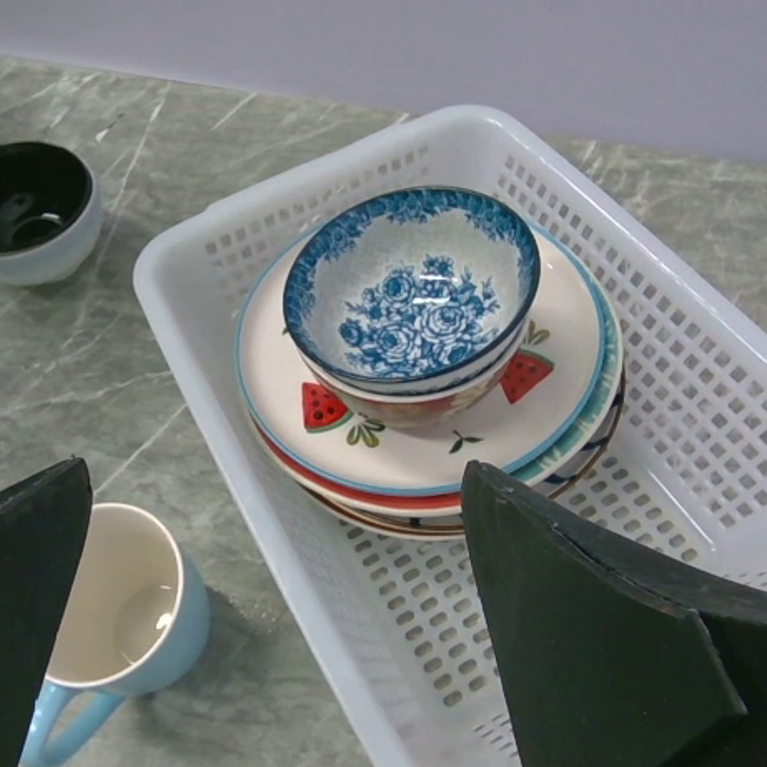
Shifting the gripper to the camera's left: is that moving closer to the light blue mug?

yes

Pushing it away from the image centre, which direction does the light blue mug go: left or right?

left

